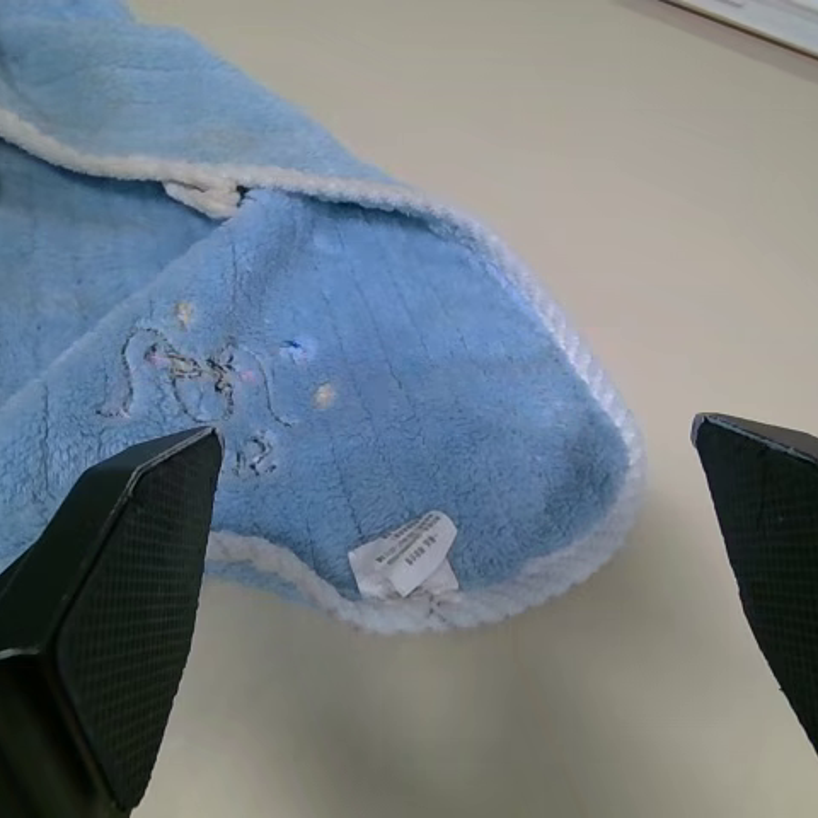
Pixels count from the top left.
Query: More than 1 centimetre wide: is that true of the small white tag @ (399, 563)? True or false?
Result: True.
